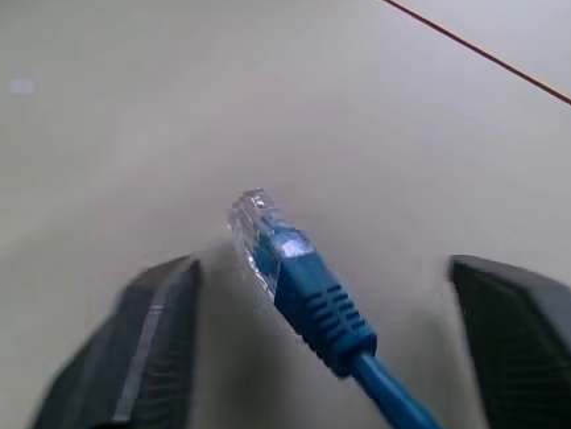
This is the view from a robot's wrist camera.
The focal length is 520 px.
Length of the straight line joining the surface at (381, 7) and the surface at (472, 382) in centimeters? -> 13.5 cm
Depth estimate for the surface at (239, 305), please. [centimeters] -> 10.8 cm
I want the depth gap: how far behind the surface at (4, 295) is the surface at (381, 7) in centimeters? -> 7.9 cm
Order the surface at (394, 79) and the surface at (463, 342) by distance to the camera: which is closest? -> The surface at (463, 342)
